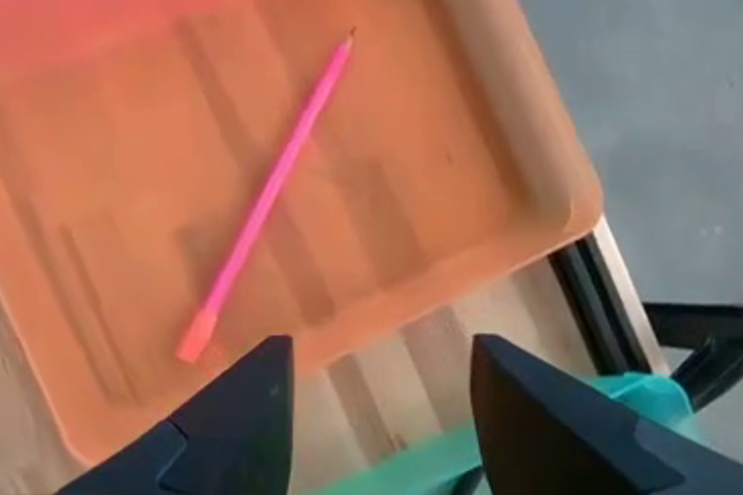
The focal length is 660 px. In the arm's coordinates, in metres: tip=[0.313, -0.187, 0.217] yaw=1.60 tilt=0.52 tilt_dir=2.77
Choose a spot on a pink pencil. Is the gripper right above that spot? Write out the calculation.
Pink pencil: at (198, 336)
Going straight down, the gripper lands at: (252, 338)
Error right in the image ≈ -0.027 m
Error up in the image ≈ 0.001 m
Image right, in the arm's axes = (cos(yaw), sin(yaw)) = (cos(1.60), sin(1.60)) = (-0.029, 1.000)
Image up, in the arm's axes = (-sin(yaw), cos(yaw)) = (-1.000, -0.029)
Move = error right · image right + error up · image up = -0.027 · (-0.029, 1.000) + 0.001 · (-1.000, -0.029) = (0.000, -0.027) m
Target = tip + move = (0.313, -0.187) + (0.000, -0.027) = (0.313, -0.214) m
Distance to move = √(0.000² + (-0.027)²) = 0.027 m
Lined up (within 0.02 m)? 0.027 ≥ 0.02, so no
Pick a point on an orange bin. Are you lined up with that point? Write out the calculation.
Orange bin: at (108, 85)
Going straight down, the gripper lands at: (252, 338)
Error right in the image ≈ -0.074 m
Error up in the image ≈ 0.123 m
Image right, in the arm's axes = (cos(yaw), sin(yaw)) = (cos(1.60), sin(1.60)) = (-0.029, 1.000)
Image up, in the arm's axes = (-sin(yaw), cos(yaw)) = (-1.000, -0.029)
Move = error right · image right + error up · image up = -0.074 · (-0.029, 1.000) + 0.123 · (-1.000, -0.029) = (-0.121, -0.078) m
Target = tip + move = (0.313, -0.187) + (-0.121, -0.078) = (0.192, -0.265) m
Distance to move = √((-0.121)² + (-0.078)²) = 0.144 m
Lined up (within 0.02 m)? 0.144 ≥ 0.02, so no
